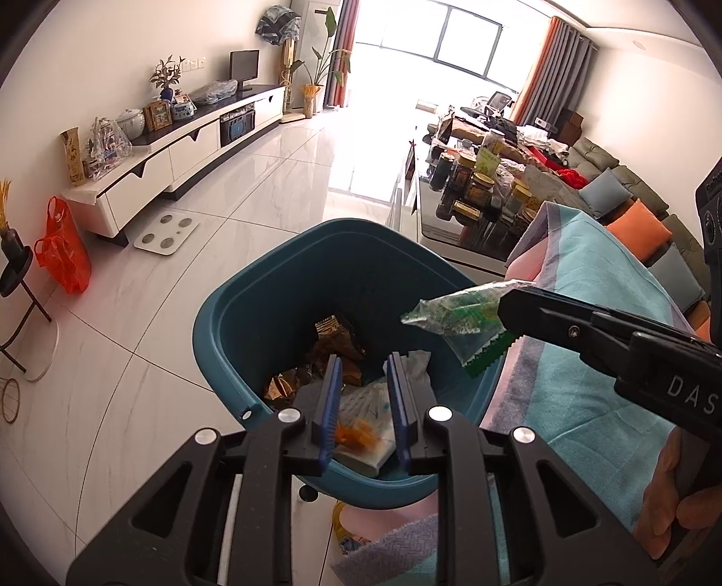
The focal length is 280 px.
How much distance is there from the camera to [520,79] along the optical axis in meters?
3.024

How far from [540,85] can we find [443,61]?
1.864 m

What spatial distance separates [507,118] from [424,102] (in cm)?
154.5

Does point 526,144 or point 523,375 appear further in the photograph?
point 526,144

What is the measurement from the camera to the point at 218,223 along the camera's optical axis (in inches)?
46.04

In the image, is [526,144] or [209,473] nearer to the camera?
[209,473]

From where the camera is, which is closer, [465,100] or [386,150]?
[386,150]

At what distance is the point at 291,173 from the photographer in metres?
1.617

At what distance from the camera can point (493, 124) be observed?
2.189 m

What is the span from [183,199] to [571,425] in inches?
67.07

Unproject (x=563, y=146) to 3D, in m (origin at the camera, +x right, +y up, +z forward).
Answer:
(2.110, 1.534, 2.059)

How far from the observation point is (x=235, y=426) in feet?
2.087

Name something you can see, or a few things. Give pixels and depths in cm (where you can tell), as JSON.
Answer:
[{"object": "white TV cabinet", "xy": [181, 153], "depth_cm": 113.3}, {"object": "orange plastic bag", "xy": [63, 248]}, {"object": "teal cloth", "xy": [587, 388], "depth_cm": 11.7}, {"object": "sofa", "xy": [637, 194]}, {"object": "bathroom scale", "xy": [167, 235], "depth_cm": 104.6}, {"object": "green clear wrapper", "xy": [456, 316]}]

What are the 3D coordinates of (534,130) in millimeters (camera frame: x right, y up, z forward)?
(1781, 1688, 2128)

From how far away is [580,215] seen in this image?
0.289m

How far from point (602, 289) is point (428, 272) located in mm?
171

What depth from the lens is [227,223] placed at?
1185 millimetres

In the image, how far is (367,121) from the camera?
2.754 m
